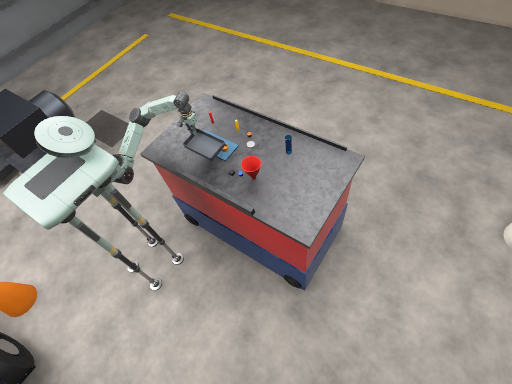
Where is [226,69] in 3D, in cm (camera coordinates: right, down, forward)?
(-37.0, -153.6, 387.2)

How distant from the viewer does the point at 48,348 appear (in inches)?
90.29

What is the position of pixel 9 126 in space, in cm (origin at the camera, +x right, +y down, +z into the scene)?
(-196.9, -52.3, 246.7)

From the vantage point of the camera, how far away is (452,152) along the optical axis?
282.2cm

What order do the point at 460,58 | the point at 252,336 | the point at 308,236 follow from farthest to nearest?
the point at 460,58, the point at 252,336, the point at 308,236

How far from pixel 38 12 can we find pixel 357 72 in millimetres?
4355

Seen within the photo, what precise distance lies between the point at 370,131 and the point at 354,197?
0.802m

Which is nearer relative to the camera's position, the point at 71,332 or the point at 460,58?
the point at 71,332

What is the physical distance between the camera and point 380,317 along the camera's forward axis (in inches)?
84.72

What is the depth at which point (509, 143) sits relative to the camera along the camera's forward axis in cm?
280.4

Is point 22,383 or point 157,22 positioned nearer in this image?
point 22,383

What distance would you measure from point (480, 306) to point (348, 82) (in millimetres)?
2491

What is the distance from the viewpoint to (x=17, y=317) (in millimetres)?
2449

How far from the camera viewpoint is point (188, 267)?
8.241ft

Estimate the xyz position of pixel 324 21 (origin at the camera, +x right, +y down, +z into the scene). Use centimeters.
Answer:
(93.1, -231.8, 420.0)

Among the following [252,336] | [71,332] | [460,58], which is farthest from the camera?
[460,58]

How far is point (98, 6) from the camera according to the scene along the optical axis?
4858mm

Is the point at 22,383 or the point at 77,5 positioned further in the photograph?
the point at 77,5

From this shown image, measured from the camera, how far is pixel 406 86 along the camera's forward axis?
10.985ft

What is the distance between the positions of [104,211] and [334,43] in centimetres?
333.3

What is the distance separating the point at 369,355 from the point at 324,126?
82.12 inches

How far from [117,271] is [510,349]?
2.854 m

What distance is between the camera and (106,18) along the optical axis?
4948 millimetres
